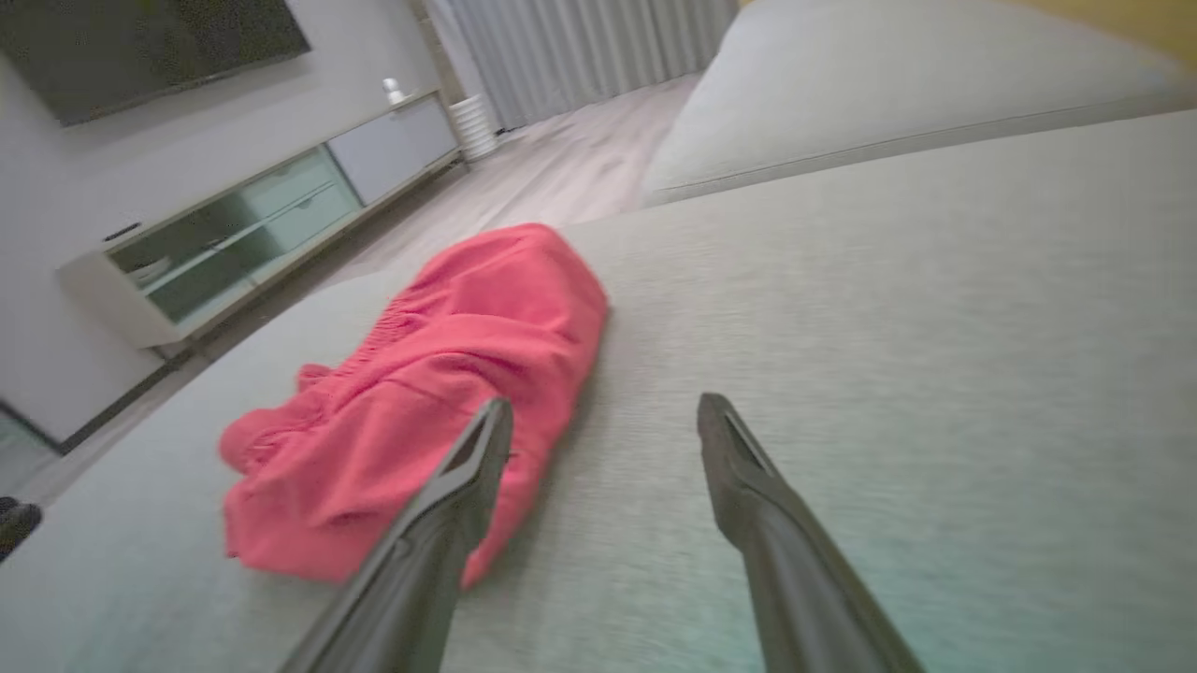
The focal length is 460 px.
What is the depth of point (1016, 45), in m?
0.466
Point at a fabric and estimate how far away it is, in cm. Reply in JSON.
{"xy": [845, 80], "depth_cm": 52.5}
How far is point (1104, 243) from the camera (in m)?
0.175
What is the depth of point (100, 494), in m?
0.338
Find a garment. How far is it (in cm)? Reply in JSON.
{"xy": [483, 335], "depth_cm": 19.2}
